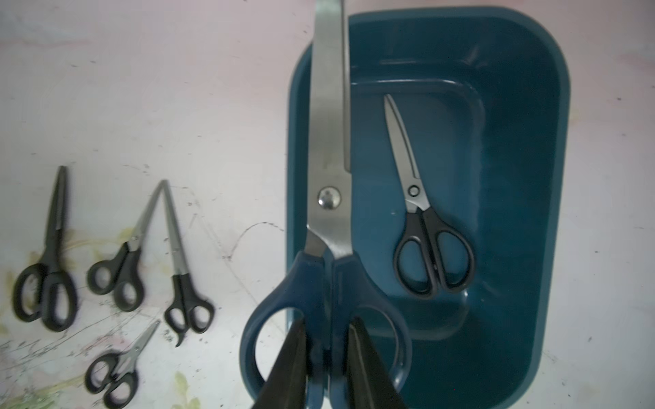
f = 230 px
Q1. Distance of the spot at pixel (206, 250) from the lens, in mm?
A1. Approximately 235 mm.

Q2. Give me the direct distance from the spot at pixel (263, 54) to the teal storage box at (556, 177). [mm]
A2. I get 233 mm.

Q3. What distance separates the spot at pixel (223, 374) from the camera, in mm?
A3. Close to 247 mm.

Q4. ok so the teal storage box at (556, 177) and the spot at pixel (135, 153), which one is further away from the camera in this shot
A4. Probably the spot at pixel (135, 153).

